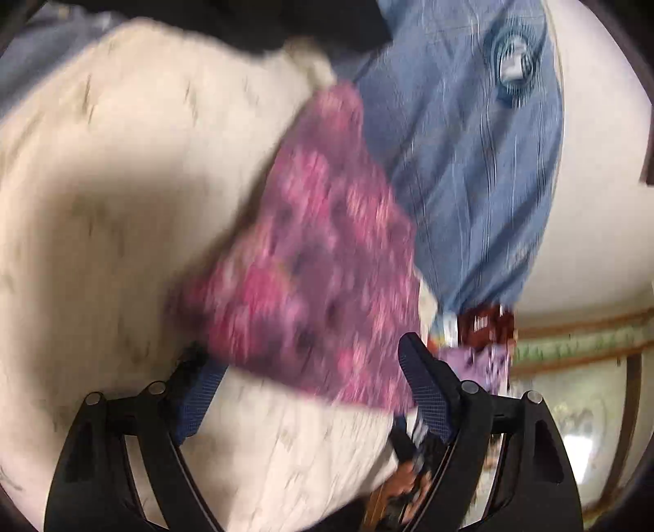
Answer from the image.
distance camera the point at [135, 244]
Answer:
7.4 cm
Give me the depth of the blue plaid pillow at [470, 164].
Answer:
31.4 cm
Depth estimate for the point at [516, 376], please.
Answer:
107.5 cm
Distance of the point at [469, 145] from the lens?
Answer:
28.7 cm
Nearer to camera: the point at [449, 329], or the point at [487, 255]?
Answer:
the point at [487, 255]
